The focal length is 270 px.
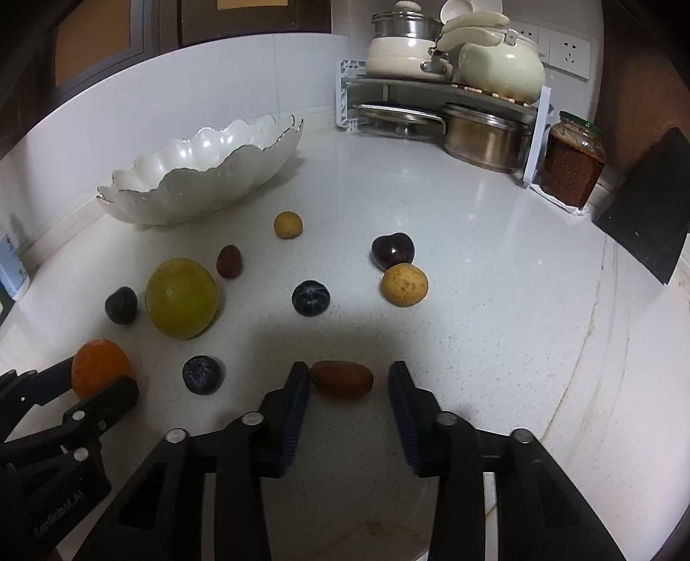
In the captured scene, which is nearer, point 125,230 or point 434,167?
point 125,230

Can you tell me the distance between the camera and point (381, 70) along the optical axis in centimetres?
34.9

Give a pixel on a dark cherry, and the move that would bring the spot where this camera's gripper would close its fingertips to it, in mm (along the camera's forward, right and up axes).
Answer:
[393, 250], offset (39, 27, 67)

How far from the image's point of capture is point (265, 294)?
0.170m

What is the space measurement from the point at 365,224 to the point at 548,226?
0.226m

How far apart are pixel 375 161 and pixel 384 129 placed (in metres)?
0.270

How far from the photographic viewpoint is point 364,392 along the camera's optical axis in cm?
11.7

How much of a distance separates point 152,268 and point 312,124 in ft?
1.545

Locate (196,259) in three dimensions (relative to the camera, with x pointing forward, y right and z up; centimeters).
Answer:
(19.9, -13.0, 3.2)

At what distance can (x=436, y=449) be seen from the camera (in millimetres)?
66

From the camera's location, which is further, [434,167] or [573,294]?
[434,167]

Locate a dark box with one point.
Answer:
[647,206]

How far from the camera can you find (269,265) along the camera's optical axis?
19.0cm

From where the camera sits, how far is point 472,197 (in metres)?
0.275

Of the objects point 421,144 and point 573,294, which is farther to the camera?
point 421,144

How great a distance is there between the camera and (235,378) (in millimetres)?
128

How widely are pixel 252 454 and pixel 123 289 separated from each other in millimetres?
173

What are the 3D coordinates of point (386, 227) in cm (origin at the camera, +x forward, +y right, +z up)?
(22.4, 3.2, 6.0)

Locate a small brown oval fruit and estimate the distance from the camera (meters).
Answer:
[342,379], 0.116 meters

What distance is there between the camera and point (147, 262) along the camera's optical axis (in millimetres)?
201
